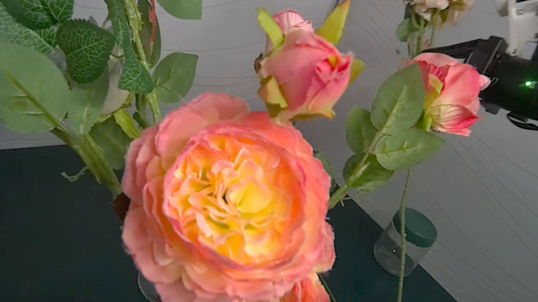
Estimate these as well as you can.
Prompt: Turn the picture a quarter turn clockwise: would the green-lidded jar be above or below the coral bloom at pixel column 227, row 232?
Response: below

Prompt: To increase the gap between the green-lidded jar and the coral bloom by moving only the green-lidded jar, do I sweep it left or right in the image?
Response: right

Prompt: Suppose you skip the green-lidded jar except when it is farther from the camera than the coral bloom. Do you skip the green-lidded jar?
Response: no

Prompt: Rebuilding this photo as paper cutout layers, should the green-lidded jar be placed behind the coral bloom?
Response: yes

